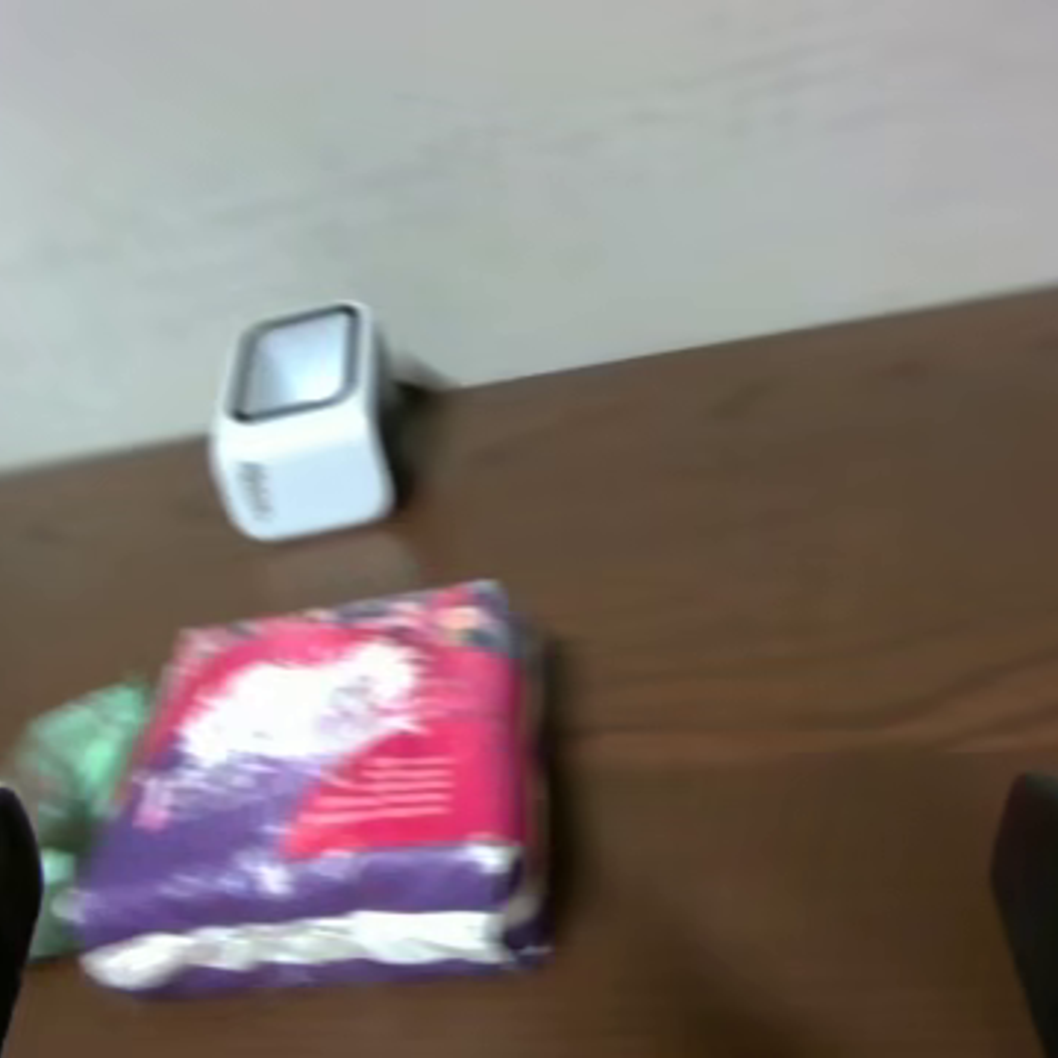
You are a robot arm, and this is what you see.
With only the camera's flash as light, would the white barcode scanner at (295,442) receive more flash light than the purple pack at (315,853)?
no
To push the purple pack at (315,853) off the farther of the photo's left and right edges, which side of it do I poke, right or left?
left
